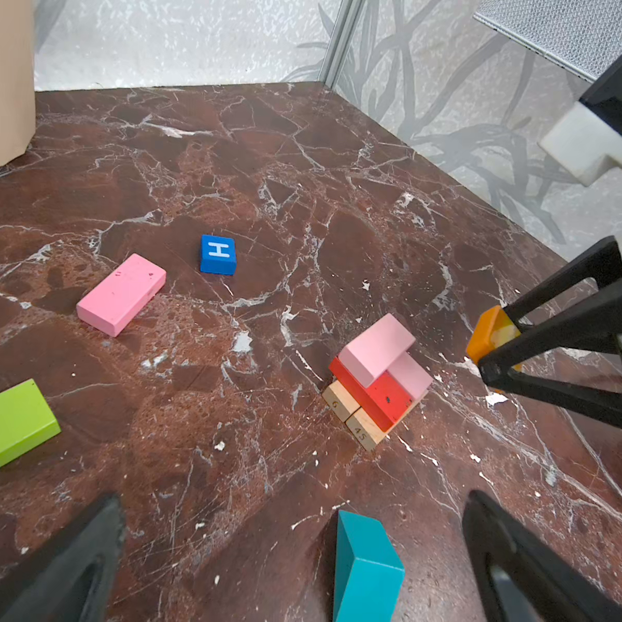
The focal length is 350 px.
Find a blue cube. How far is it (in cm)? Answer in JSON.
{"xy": [370, 573], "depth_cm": 18.2}
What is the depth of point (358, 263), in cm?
38.9
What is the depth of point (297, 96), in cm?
64.4
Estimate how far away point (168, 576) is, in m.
0.176
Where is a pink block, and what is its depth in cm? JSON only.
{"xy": [117, 299], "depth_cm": 24.5}
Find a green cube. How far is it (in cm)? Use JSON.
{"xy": [14, 422], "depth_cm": 18.1}
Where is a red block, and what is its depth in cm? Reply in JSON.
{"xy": [384, 398], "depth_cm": 25.0}
